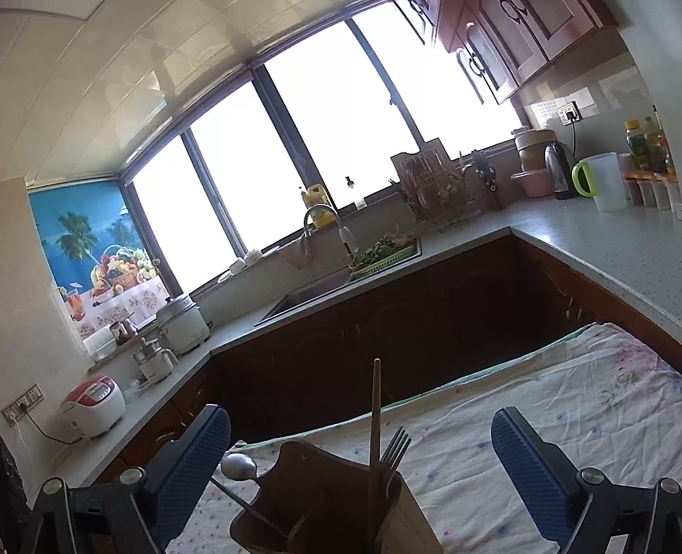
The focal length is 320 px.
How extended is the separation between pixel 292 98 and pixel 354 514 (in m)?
2.08

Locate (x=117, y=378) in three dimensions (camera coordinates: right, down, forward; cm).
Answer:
(-123.1, 50.4, 139.9)

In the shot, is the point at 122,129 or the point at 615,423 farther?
the point at 122,129

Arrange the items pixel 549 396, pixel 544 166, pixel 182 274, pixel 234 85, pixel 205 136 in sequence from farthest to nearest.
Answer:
pixel 182 274 → pixel 205 136 → pixel 234 85 → pixel 544 166 → pixel 549 396

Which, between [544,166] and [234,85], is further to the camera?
[234,85]

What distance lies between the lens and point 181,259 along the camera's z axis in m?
2.24

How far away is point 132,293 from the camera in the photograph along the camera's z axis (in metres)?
1.88

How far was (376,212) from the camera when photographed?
1658 millimetres

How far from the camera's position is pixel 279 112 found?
1822mm

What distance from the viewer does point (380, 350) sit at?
4.178 ft

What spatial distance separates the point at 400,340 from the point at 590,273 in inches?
33.05

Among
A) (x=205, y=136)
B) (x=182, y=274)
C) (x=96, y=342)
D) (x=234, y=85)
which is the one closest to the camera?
(x=96, y=342)

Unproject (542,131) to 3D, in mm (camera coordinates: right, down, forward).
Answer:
(867, -676, 1126)

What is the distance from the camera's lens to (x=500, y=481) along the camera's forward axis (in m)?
0.27

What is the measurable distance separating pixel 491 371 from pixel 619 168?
2.442 ft

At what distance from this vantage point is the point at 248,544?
199 mm

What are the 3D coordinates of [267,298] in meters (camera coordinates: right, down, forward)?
(-0.447, 0.126, 1.944)

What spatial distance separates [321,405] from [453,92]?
1.82 m

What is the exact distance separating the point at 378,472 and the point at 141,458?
1137mm

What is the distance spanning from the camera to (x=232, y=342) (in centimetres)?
141.6

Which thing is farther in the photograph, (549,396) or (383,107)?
(383,107)

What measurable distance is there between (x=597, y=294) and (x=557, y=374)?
0.27 meters

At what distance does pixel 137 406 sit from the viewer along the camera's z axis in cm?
111.3
